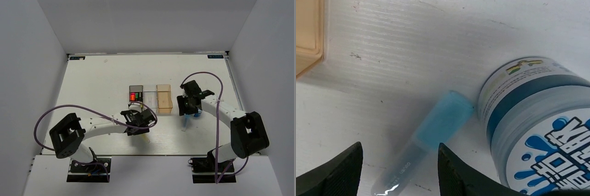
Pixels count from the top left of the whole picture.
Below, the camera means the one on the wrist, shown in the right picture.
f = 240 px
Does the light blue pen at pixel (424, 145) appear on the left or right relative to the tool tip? right
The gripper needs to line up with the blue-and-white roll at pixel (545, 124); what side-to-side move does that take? right by 6.3 cm
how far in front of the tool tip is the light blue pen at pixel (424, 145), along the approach 1.4 cm
